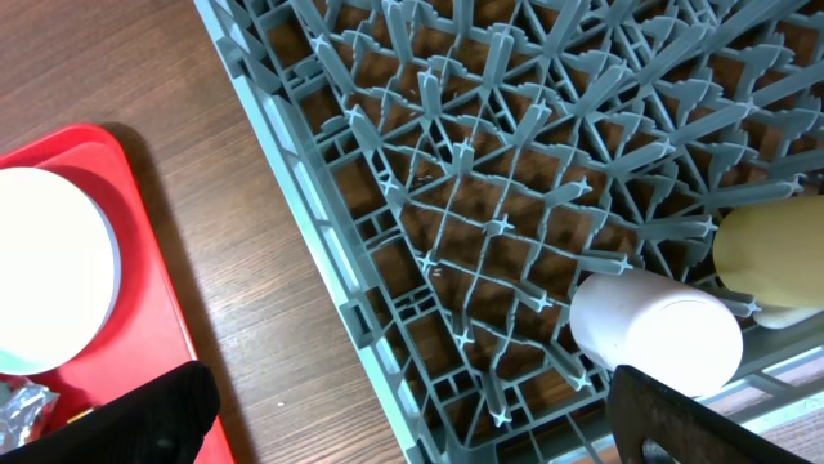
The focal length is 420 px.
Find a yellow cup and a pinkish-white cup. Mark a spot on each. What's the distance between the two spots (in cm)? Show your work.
Yellow cup: pixel (771, 251), depth ≈ 24.9 cm
Pinkish-white cup: pixel (657, 329), depth ≈ 21.5 cm
Gap across the image ≈ 9.8 cm
Depth gap = 24.9 - 21.5 = 3.4 cm
Straight-line distance = √(gap across the image² + depth gap²) = √(9.8² + 3.4²) = 10.4 cm
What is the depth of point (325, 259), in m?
0.254
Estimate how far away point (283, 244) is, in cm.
36.5
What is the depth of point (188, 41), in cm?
38.0
